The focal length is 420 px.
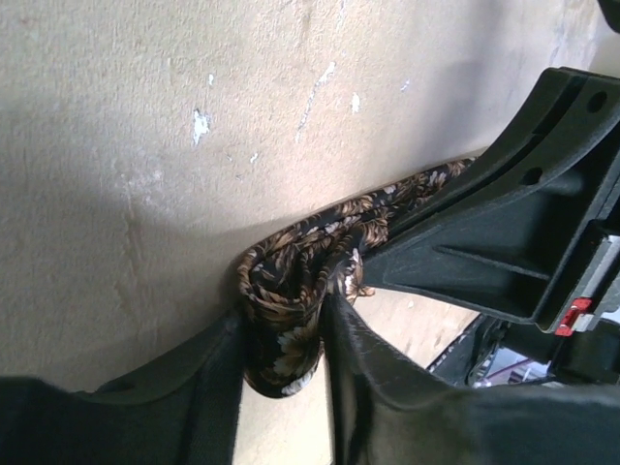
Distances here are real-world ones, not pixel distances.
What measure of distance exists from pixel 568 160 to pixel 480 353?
1.229ft

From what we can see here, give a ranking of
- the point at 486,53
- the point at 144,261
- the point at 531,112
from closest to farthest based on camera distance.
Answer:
the point at 144,261 < the point at 531,112 < the point at 486,53

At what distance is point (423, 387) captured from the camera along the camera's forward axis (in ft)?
0.235

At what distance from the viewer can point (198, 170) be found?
0.117 metres

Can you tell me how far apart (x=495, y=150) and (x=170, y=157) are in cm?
13.9

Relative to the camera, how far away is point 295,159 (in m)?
0.146

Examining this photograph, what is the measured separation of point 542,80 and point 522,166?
44 mm

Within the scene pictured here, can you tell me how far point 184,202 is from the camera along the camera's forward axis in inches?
4.60

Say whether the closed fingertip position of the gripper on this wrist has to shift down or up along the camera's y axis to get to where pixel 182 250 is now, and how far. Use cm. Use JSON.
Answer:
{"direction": "up", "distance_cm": 2.1}

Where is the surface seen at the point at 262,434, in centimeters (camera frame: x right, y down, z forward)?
(-2.2, 9.4, 19.2)

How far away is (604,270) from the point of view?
161mm

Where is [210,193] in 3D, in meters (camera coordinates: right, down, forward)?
(-0.029, -0.012, 0.123)

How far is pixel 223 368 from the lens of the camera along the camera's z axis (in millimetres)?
102

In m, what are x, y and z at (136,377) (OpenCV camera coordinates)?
(-0.034, 0.028, 0.080)

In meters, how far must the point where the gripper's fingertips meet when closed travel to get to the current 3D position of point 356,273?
0.030

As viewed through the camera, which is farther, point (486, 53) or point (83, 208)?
point (486, 53)

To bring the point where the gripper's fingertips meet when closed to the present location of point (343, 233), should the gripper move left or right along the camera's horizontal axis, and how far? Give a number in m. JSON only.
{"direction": "right", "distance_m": 0.019}

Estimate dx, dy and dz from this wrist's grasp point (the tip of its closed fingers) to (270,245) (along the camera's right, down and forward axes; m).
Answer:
(-0.008, -0.022, -0.001)

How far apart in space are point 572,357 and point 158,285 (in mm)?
493

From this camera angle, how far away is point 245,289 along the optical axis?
0.435 ft

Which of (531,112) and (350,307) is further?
(531,112)

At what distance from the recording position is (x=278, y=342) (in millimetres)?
132

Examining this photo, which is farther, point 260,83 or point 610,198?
point 610,198

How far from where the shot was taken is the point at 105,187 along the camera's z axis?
0.099m

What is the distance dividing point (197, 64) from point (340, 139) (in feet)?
0.226

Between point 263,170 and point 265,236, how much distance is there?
0.025m

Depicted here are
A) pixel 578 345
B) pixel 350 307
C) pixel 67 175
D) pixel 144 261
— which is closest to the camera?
pixel 67 175
